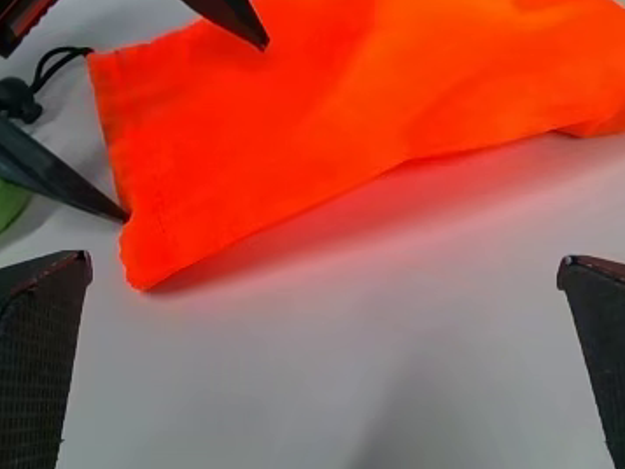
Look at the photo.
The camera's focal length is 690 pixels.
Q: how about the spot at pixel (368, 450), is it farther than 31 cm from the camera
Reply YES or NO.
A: NO
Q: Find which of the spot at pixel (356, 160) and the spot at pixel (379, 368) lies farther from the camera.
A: The spot at pixel (356, 160)
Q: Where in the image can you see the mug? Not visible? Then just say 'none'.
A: none
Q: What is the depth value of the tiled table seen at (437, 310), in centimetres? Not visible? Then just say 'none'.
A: none
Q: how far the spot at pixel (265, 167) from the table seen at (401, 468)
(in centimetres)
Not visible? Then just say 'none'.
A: 10 cm
